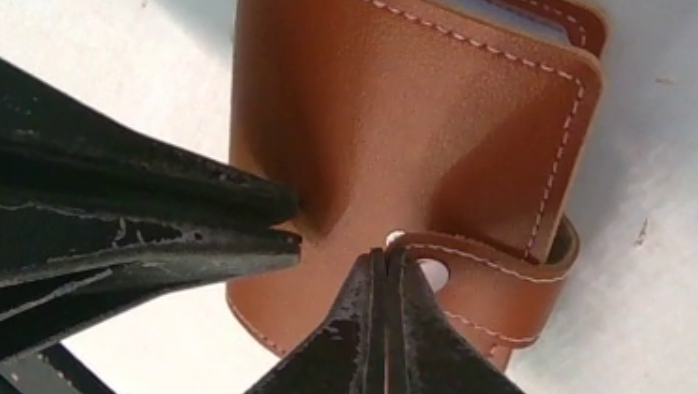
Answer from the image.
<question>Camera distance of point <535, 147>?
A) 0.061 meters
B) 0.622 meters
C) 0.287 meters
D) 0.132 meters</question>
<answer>D</answer>
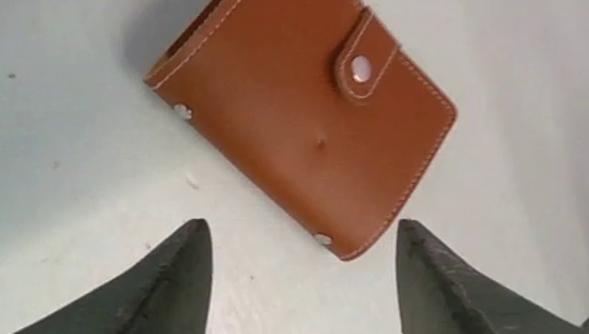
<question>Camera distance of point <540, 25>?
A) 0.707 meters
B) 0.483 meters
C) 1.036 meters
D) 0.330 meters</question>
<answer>D</answer>
